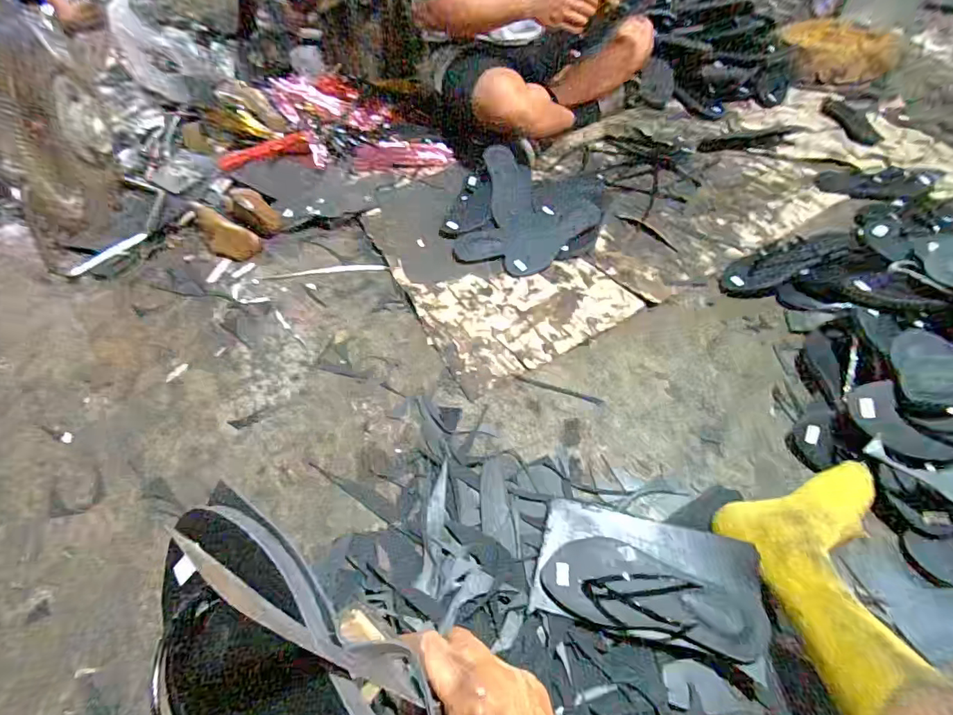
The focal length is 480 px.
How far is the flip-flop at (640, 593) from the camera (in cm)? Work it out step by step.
Edges: (548, 560), (767, 648)
Real size ≈ 28.6 cm
Apparent size = sqrt((767 - 548)^2 + (648 - 560)^2) = 236 px
Depth = focal length * real size / apparent size = 480 * 28.6 / 236 = 58.2 cm
